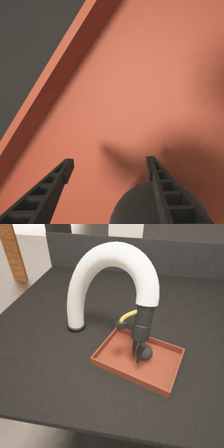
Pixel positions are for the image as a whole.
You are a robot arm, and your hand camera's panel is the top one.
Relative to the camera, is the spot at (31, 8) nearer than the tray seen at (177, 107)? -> Nope.
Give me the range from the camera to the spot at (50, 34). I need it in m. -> 0.18 meters, roughly.
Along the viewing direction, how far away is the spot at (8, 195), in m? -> Depth: 0.21 meters.
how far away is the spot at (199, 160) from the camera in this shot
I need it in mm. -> Around 153 millimeters.
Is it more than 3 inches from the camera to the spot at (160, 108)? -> Yep.
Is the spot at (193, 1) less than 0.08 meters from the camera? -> Nope.
